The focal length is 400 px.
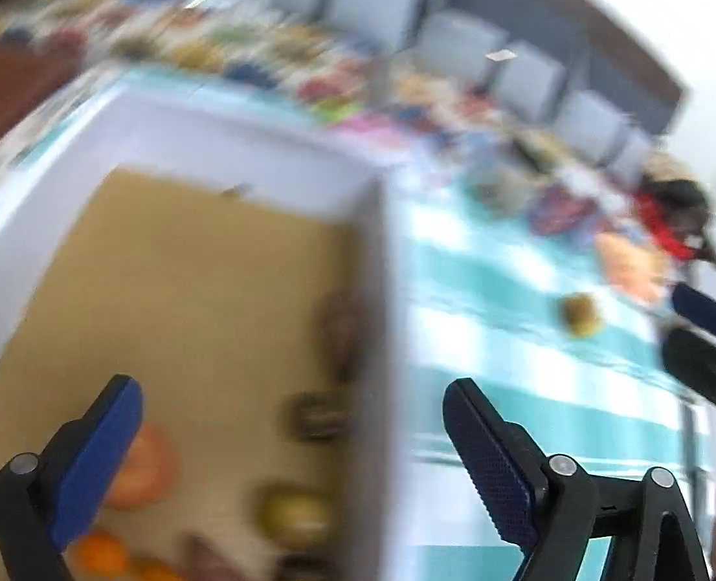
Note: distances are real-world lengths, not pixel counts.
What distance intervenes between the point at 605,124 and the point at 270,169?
140.5 centimetres

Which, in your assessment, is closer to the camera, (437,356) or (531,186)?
(437,356)

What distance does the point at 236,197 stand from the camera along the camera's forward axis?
407mm

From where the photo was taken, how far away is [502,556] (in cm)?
29.5

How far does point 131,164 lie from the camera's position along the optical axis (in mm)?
372

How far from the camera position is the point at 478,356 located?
418 mm

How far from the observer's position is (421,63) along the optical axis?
1.149 m

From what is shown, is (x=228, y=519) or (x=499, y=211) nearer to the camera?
(x=228, y=519)

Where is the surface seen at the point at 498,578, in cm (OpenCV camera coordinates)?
(14.1, 26.2, 28.1)

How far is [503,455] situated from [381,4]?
4.222 feet

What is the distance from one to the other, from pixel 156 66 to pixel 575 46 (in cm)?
136.5

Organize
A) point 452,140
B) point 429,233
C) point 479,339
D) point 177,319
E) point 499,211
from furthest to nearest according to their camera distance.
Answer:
point 452,140 > point 499,211 > point 429,233 > point 479,339 > point 177,319

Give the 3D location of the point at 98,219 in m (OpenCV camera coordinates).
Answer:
(-0.246, -0.068, 0.321)

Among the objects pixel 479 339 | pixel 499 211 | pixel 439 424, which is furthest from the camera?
pixel 499 211

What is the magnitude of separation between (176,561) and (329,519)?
109 millimetres

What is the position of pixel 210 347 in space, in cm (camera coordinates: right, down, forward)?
(-11.7, 4.7, 30.4)

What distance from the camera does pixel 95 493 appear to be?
69mm

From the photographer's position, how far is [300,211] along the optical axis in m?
0.430

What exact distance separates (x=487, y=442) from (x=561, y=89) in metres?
1.528

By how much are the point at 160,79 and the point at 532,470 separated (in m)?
0.637

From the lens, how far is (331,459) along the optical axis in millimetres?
292

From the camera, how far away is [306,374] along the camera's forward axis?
32.6 cm

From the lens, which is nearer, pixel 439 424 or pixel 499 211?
pixel 439 424
